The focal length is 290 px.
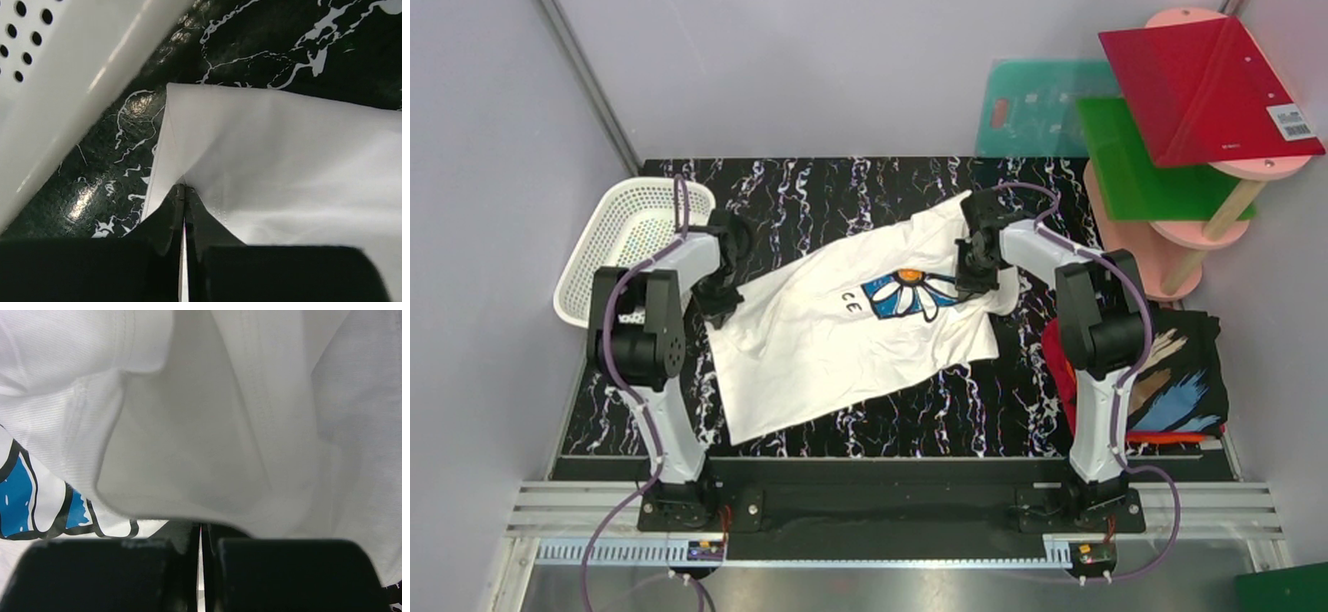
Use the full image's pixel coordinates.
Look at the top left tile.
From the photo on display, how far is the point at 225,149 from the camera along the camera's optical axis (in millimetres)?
132

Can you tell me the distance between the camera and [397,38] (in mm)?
99

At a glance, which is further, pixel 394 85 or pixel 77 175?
pixel 77 175

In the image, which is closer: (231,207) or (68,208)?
(231,207)

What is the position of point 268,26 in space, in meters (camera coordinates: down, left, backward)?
(-0.045, -0.025, -0.106)

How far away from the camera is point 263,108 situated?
4.70 inches

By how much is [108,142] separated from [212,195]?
0.199ft

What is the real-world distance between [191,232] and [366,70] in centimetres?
8.6

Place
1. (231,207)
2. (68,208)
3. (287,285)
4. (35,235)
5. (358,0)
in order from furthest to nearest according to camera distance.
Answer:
(35,235), (68,208), (231,207), (358,0), (287,285)

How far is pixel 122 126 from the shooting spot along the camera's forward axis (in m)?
0.14

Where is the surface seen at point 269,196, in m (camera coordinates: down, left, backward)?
(0.022, -0.033, -0.138)

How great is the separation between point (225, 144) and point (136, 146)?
46mm

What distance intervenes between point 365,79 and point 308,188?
0.05 metres

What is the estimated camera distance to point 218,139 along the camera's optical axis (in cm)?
13.1

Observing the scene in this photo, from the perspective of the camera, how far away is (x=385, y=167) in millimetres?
118

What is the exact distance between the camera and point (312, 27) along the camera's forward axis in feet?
0.34

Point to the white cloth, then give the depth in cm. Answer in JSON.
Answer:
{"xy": [290, 163], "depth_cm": 12.7}

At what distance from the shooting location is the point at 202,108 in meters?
0.13
